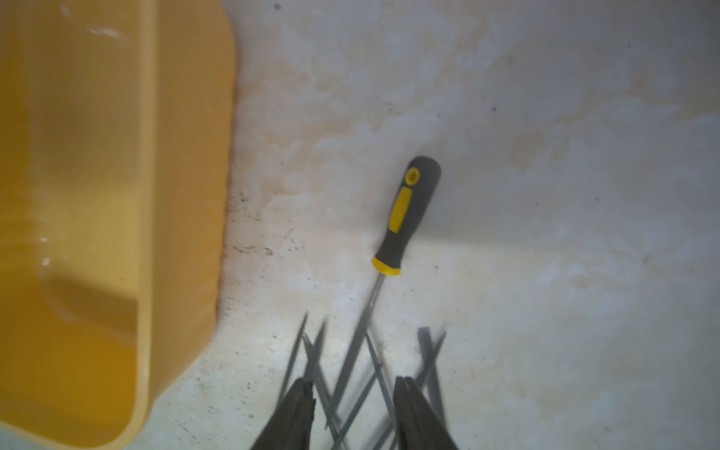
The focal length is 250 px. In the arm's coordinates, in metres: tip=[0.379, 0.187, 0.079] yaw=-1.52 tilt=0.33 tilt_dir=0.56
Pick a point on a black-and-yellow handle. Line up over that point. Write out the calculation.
Black-and-yellow handle: at (421, 179)
Going straight down, the gripper lands at: (374, 302)
Gap right in the image ≈ 0.025 m
Gap up in the image ≈ 0.071 m
Image right, in the arm's axes = (cos(yaw), sin(yaw)) = (cos(-1.52), sin(-1.52)) = (0.051, -0.999)
Image up, in the arm's axes = (-sin(yaw), cos(yaw)) = (0.999, 0.051)
Move = gap right · image right + gap up · image up = 0.025 · (0.051, -0.999) + 0.071 · (0.999, 0.051) = (0.072, -0.021) m
Goal = tip + move = (0.379, 0.187) + (0.072, -0.021) = (0.451, 0.166) m
Length of the move = √(0.072² + (-0.021)²) = 0.075 m
Lined up already (within 0.02 m)? 0.075 ≥ 0.02, so no
